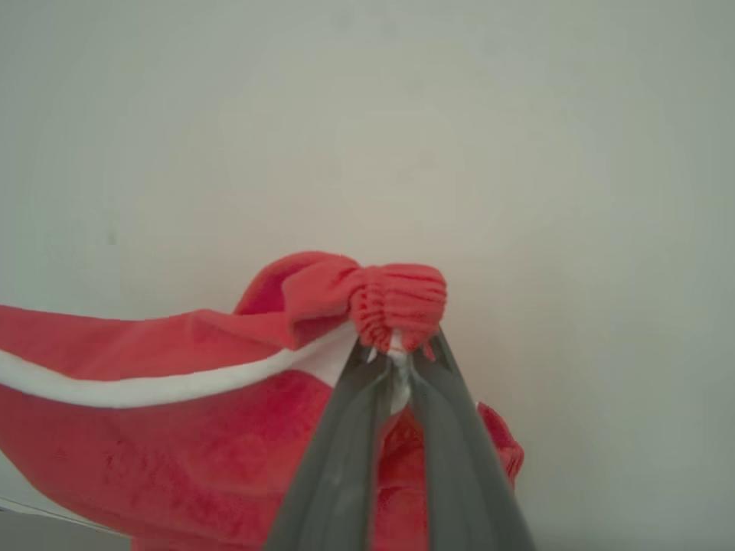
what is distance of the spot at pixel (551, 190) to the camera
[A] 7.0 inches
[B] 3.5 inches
A
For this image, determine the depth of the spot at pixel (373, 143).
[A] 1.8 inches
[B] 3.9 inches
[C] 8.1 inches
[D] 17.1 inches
C
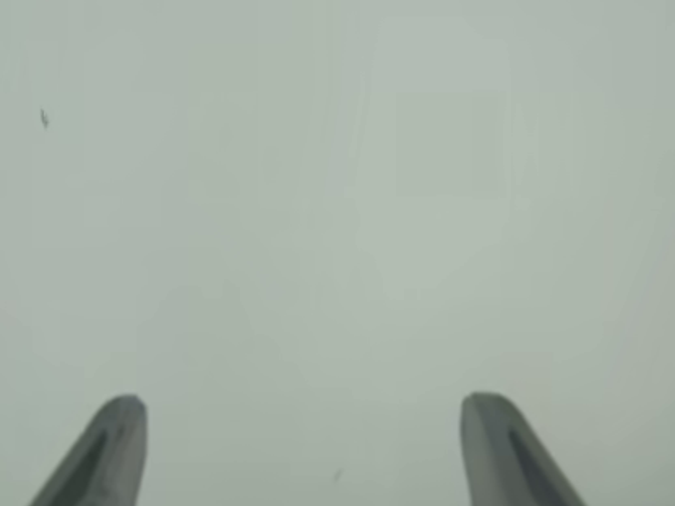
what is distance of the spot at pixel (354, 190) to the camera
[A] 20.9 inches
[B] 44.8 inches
A
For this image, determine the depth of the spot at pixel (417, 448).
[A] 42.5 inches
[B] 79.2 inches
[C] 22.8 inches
C
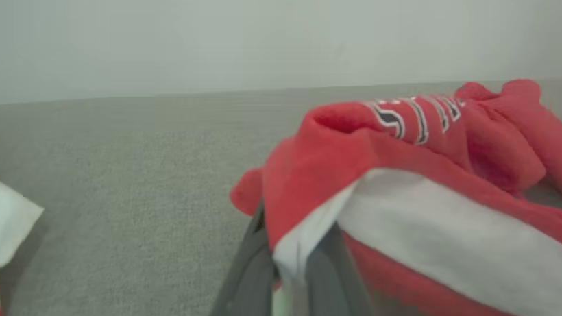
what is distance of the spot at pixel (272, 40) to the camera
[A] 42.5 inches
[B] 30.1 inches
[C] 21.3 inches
C
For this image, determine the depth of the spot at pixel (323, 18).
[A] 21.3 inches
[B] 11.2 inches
A
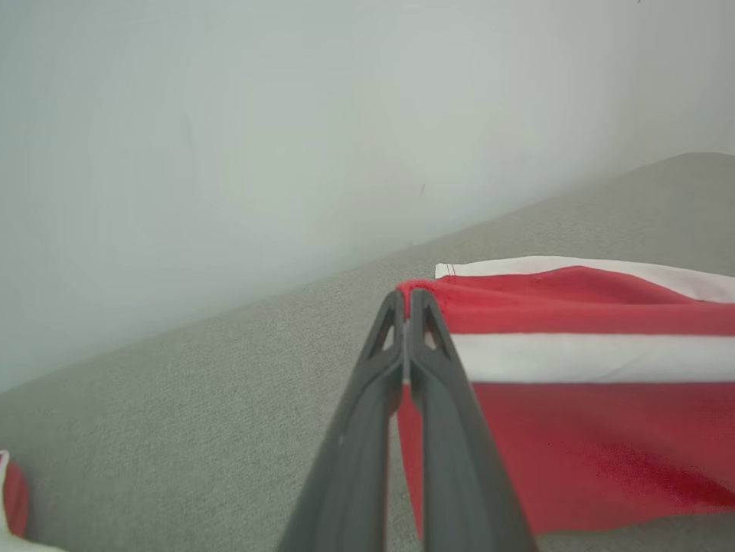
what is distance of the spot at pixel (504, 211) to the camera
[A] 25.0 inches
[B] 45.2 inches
A
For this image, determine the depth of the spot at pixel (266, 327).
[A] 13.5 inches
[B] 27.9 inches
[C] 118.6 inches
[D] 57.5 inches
A
